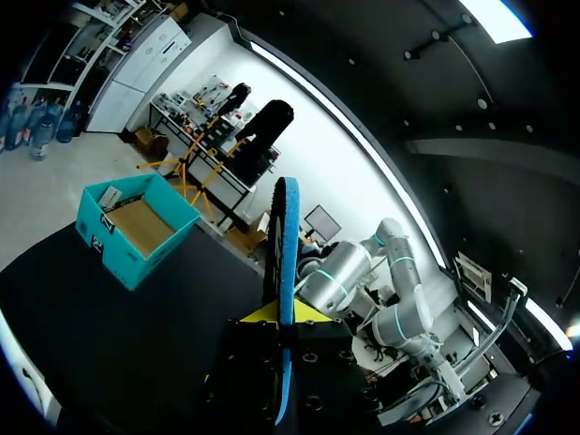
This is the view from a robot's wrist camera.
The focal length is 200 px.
Looking at this photo, is point <379, 307> farther from the camera than point <339, 65>? Return a boolean. Answer: True
Looking at this photo, is point <310, 129> farther from the camera than point <206, 235>? Return a boolean. Answer: True
How much distance lies between point <310, 129> and point <203, 145>, point to point? Answer: Approx. 1.72 m
Estimate how far from the lens point <425, 128> is. Answer: Approx. 2.14 m
Along the viewing direction, how far away is point <203, 145>? Answer: Approx. 2.57 m
